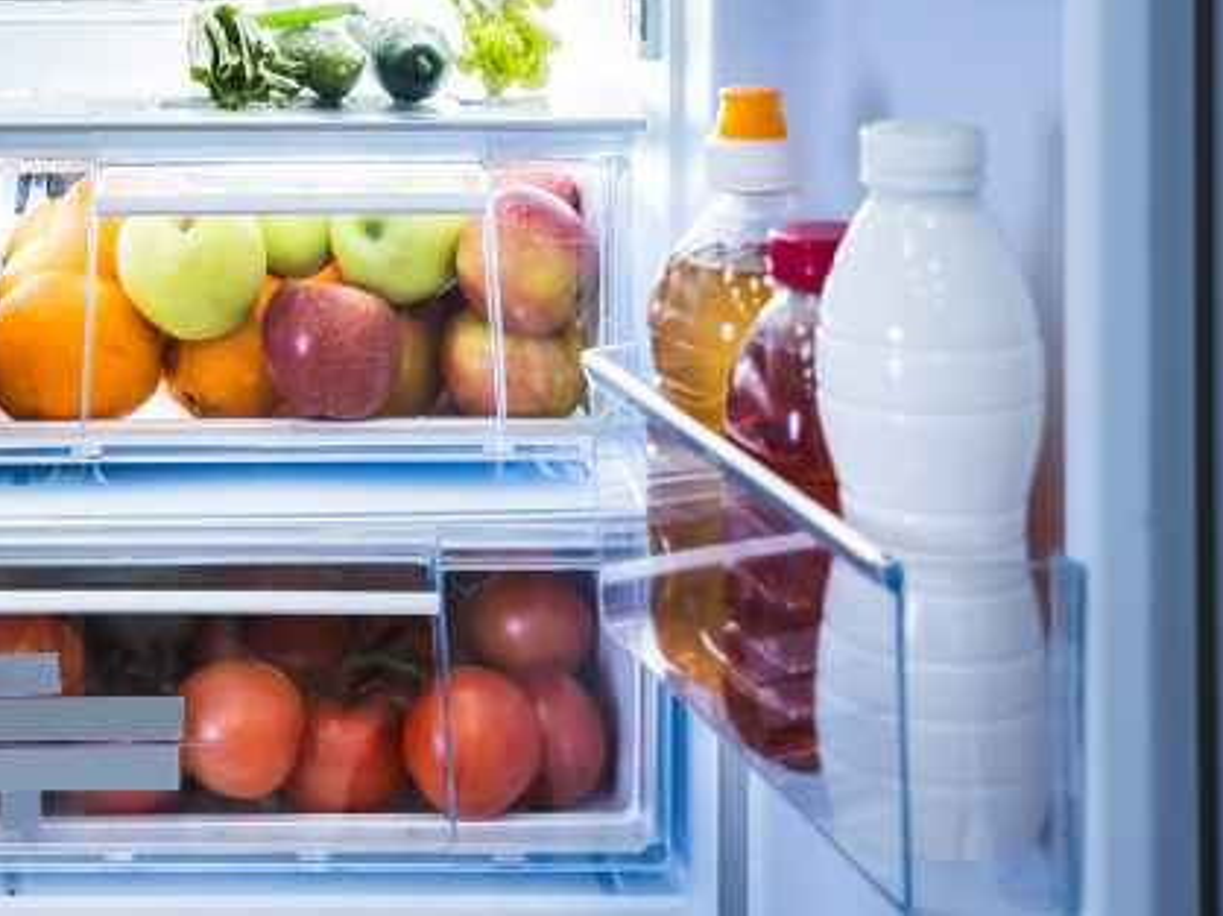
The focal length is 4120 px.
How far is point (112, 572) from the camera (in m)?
2.04
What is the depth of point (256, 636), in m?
2.03
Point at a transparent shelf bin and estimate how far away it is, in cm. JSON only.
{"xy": [1, 712], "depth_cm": 199.1}
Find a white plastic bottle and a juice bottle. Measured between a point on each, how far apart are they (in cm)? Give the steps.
White plastic bottle: pixel (931, 510), depth ≈ 152.6 cm
Juice bottle: pixel (709, 346), depth ≈ 173.9 cm
Difference in the image plane ≈ 6.2 cm
Depth difference = 173.9 - 152.6 = 21.3 cm
Total distance = √(difference in the image plane² + depth difference²) = √(6.2² + 21.3²) = 22.2 cm
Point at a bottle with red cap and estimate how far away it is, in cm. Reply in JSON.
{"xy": [803, 460], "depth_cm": 163.1}
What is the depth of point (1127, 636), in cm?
146.1
